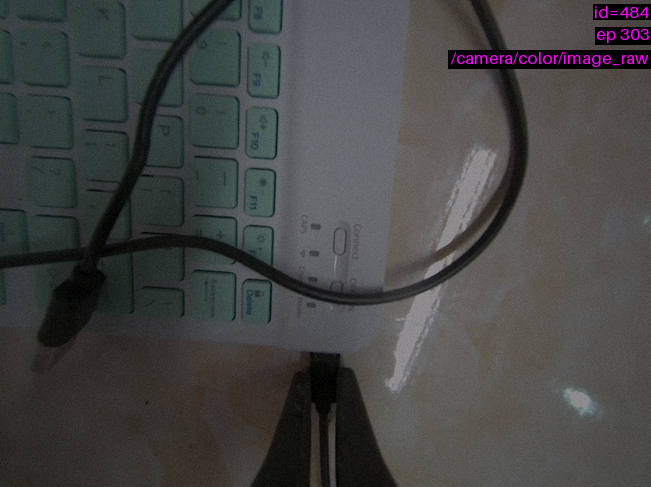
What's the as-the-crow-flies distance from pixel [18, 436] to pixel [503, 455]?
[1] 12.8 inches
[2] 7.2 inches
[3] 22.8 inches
2
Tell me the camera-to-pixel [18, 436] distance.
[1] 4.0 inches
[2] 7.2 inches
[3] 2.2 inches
1
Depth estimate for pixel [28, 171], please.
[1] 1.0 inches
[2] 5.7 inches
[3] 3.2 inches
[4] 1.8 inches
3
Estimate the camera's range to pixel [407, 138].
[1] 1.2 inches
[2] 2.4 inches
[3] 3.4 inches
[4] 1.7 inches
3
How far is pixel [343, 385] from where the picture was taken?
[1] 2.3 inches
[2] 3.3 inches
2
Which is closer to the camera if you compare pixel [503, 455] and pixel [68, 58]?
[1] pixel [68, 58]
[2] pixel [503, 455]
1
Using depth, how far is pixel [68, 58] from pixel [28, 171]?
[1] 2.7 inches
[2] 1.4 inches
2
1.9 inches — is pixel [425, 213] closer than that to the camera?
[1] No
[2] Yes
1
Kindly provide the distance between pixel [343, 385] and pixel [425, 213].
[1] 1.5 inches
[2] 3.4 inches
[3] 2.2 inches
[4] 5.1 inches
3
